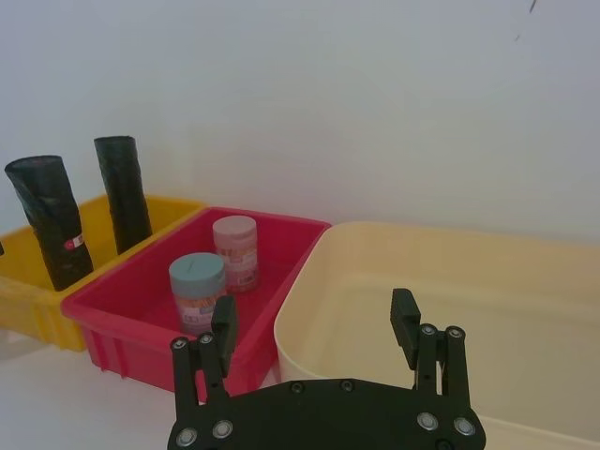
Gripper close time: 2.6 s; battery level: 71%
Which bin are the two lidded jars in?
The red bin

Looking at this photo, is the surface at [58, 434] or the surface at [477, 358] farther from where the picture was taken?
surface at [477, 358]

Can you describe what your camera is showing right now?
Your black gripper is in front of a yellow bin with two black cylindrical objects, a red bin with two lidded jars, and a large cream bin, all against a pale wall.

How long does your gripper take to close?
2.6 s

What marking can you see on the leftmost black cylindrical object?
It has a small red and white label near its lower part.

